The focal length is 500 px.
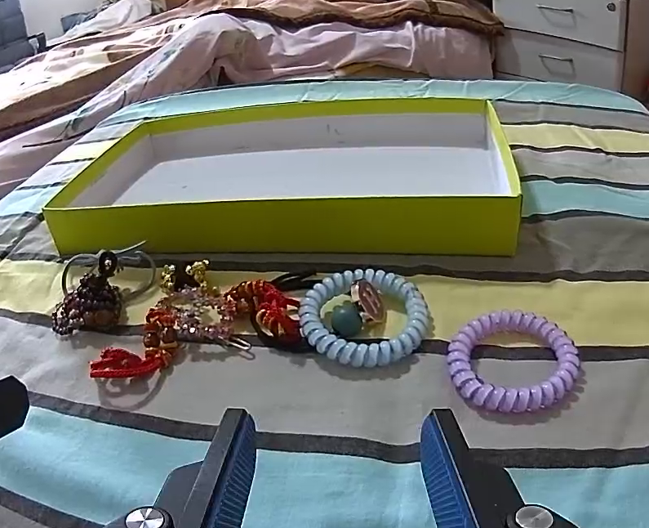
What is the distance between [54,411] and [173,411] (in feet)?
0.194

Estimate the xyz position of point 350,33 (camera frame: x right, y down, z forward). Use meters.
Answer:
(0.057, -0.524, 1.060)

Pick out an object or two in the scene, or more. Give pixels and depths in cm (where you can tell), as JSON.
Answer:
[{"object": "purple ring", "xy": [512, 363]}, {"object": "tray", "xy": [285, 223], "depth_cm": 25.2}]

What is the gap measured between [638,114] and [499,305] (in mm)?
322

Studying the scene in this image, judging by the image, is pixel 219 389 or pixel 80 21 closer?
pixel 219 389

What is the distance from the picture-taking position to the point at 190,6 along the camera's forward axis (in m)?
2.053

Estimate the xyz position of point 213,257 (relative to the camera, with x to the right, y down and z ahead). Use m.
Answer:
(-0.061, -0.004, 0.271)

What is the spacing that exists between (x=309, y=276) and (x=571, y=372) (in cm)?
13.0

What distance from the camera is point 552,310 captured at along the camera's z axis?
20.8cm

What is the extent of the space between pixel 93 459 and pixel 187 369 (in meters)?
0.057

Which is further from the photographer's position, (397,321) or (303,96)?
(303,96)

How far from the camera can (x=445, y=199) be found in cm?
22.7

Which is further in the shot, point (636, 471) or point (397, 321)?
point (397, 321)

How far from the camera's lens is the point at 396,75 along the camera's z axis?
112.3cm

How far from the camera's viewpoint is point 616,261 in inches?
8.95

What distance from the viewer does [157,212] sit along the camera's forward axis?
0.259 metres

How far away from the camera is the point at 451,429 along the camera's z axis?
4.11 inches

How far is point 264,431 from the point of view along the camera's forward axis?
0.574ft
